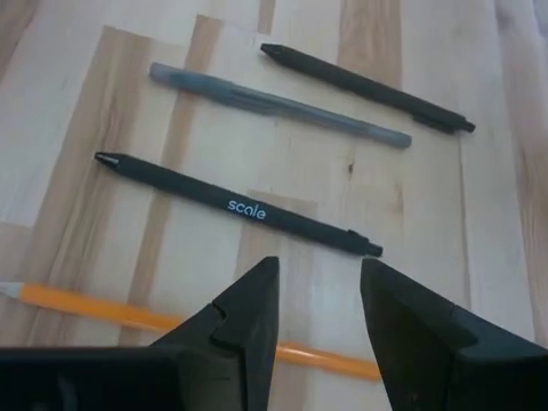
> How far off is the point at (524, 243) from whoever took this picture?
22.5 cm
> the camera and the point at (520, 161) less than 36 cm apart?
Yes
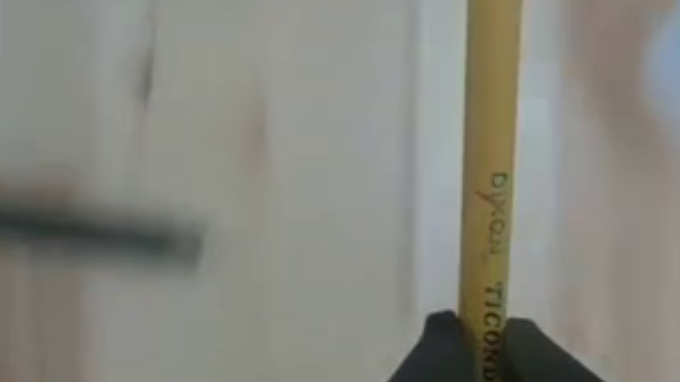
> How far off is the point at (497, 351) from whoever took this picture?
9.3 cm
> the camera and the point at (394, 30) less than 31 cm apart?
Yes
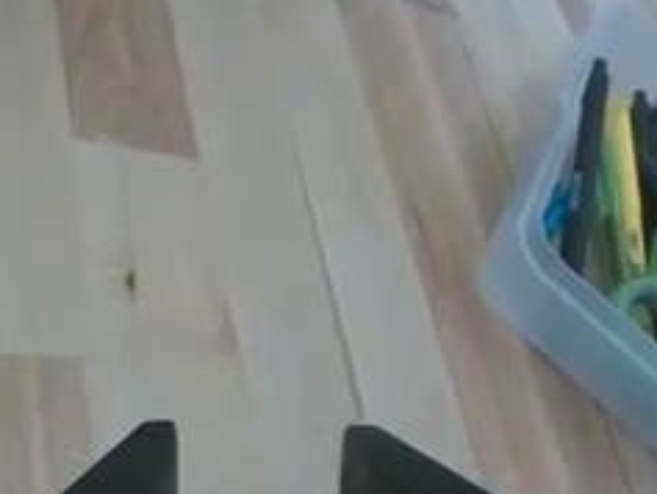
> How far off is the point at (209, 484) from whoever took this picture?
24.2 cm
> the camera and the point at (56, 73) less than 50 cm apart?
Yes
